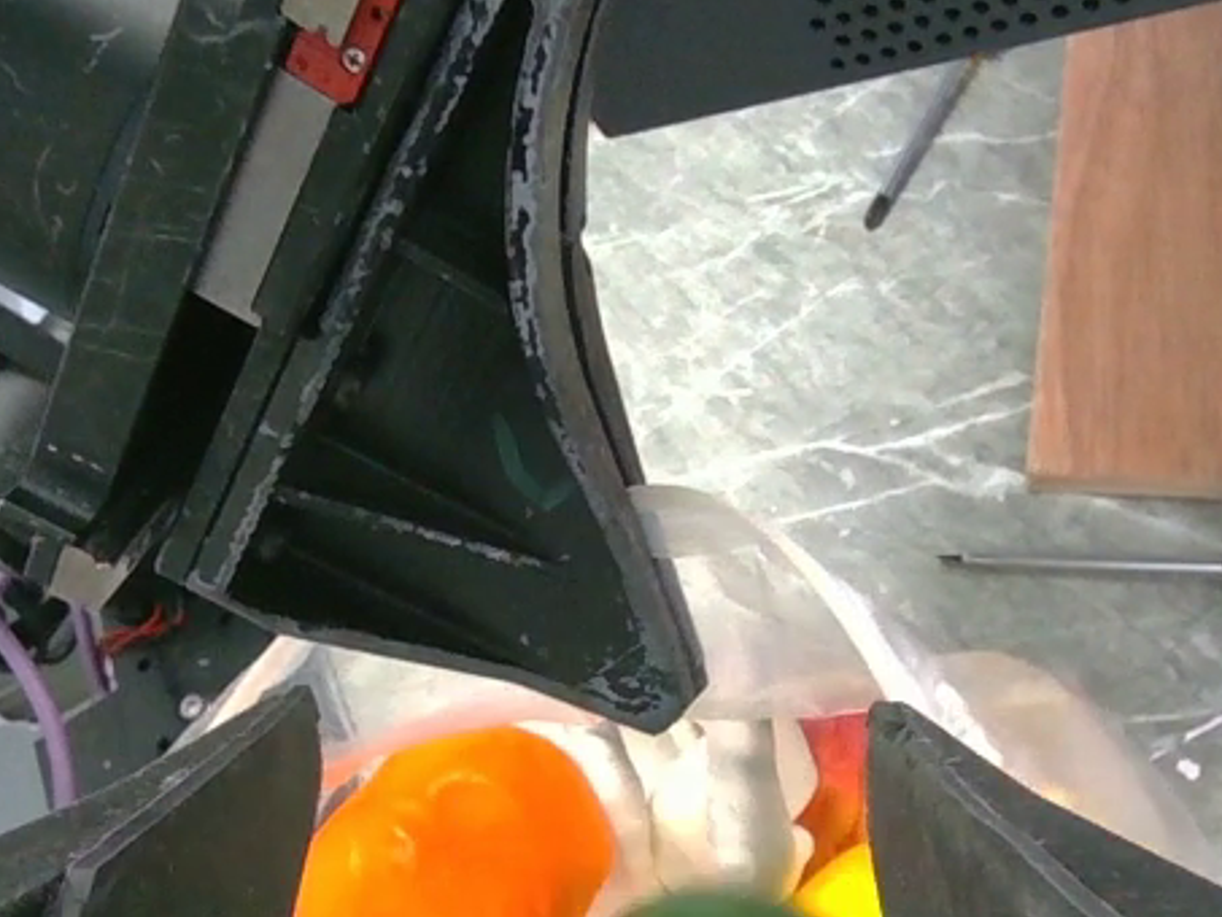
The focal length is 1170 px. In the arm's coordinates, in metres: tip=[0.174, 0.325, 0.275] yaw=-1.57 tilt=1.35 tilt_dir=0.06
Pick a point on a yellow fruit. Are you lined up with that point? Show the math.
Yellow fruit: pixel (834, 899)
Spot straight below the gripper: (766, 910)
Offset right in the image ≈ 0.012 m
Offset up in the image ≈ 0.005 m
Image right, in the arm's axes = (cos(yaw), sin(yaw)) = (cos(-1.57), sin(-1.57)) = (0.001, -1.000)
Image up, in the arm's axes = (-sin(yaw), cos(yaw)) = (1.000, 0.001)
Move = offset right × image right + offset up × image up = 0.012 × (0.001, -1.000) + 0.005 × (1.000, 0.001) = (0.005, -0.012) m
Target = tip + move = (0.174, 0.325) + (0.005, -0.012) = (0.179, 0.313) m
Distance to move = √(0.005² + (-0.012)²) = 0.013 m
Lined up (within 0.02 m)? 0.013 < 0.02, so yes
